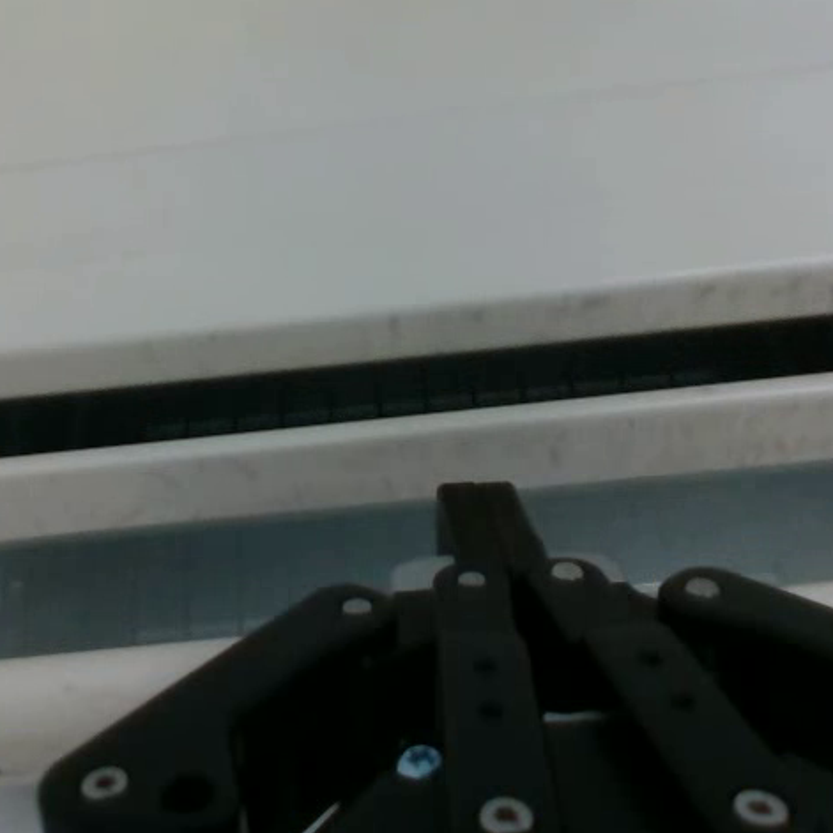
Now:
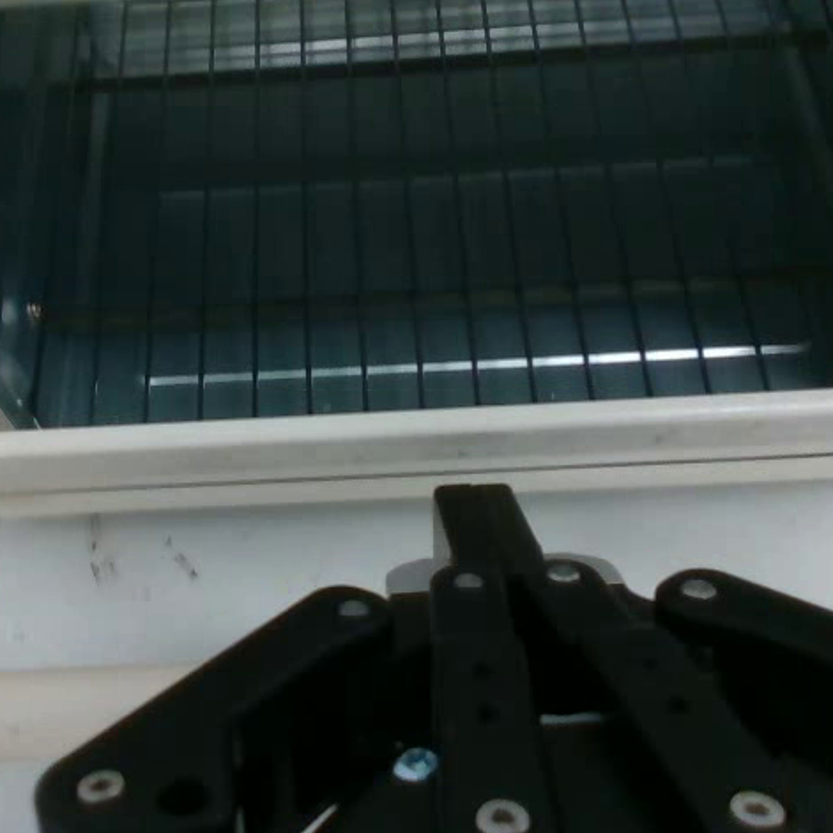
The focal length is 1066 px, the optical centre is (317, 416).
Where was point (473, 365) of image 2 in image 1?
hidden
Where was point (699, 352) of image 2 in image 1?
hidden
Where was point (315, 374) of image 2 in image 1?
hidden
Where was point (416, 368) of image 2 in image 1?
hidden
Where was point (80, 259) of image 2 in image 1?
hidden
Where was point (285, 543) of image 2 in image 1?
hidden
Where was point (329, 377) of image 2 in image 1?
hidden
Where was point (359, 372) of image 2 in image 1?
hidden
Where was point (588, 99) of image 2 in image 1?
hidden
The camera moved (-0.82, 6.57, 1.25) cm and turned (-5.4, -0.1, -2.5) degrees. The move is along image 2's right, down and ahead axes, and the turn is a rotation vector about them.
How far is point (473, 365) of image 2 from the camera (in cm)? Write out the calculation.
Match in image 1: hidden, so can't triangulate
Depth ≈ 48.5 cm
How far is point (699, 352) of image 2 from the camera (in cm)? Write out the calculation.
Match in image 1: hidden, so can't triangulate
Depth ≈ 48.0 cm
